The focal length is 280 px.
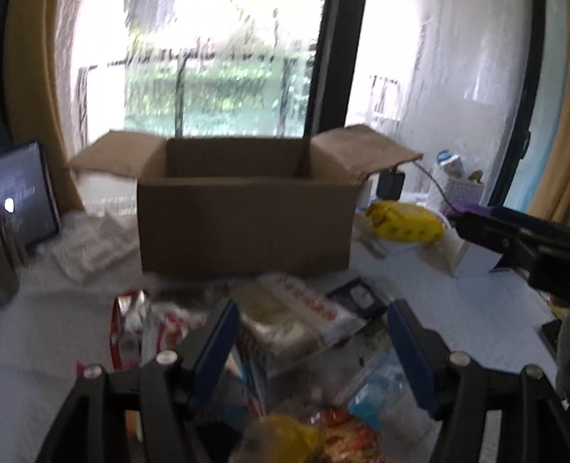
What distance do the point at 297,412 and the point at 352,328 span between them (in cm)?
8.7

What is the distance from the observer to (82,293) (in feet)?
0.91

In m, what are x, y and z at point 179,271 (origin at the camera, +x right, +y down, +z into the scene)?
(-0.124, 0.046, 0.305)

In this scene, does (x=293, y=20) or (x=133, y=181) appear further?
(x=293, y=20)

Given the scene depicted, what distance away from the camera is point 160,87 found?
0.48 metres

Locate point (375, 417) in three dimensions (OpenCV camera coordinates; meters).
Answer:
(0.067, 0.144, 0.169)

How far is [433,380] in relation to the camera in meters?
0.06

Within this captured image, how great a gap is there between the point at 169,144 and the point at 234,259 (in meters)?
0.28

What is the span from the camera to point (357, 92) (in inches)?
21.43

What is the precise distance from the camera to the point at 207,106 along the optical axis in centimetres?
53.1

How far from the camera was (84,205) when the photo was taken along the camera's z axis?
1.420 feet

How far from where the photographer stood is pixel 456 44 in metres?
0.51

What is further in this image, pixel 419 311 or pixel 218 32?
pixel 218 32

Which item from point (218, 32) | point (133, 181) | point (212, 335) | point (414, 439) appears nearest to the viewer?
point (212, 335)

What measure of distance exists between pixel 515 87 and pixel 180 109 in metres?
1.08

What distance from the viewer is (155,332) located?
0.18 metres

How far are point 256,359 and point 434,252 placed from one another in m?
0.37
